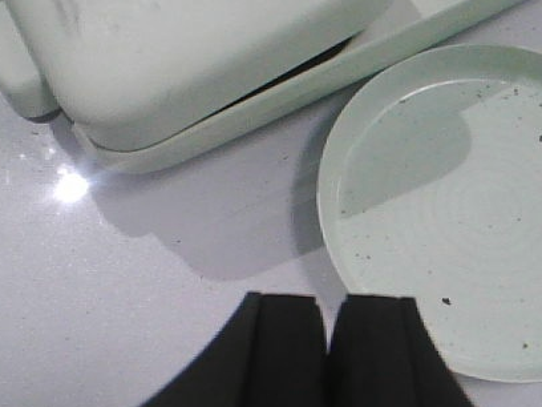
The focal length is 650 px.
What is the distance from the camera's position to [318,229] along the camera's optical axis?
0.34 meters

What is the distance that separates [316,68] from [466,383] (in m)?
0.17

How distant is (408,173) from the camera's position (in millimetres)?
347

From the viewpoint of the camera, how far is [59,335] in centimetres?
33.2

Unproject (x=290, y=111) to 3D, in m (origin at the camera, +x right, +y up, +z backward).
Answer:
(0.010, 0.049, -0.342)

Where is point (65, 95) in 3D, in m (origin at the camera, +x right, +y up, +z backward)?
(-0.084, 0.045, -0.278)

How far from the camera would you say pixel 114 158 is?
12.05 inches

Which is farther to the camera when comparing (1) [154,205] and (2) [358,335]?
(1) [154,205]

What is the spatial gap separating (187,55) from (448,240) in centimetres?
16.0

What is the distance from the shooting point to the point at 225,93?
29.1cm

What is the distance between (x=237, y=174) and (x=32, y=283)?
116 mm

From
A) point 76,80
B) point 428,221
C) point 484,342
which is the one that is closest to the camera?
point 76,80

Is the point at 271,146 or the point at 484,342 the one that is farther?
the point at 271,146

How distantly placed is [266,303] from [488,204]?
25.6 cm

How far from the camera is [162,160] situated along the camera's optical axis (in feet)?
1.04

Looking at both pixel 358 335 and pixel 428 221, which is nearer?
pixel 358 335

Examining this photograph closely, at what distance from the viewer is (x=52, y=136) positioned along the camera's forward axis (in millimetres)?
375

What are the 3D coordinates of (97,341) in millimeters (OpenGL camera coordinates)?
(-84, -67, -330)

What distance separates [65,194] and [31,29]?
10.0 centimetres

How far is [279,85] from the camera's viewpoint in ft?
1.02

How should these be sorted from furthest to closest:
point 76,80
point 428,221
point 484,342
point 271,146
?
1. point 271,146
2. point 428,221
3. point 484,342
4. point 76,80

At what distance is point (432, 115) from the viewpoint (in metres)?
0.36
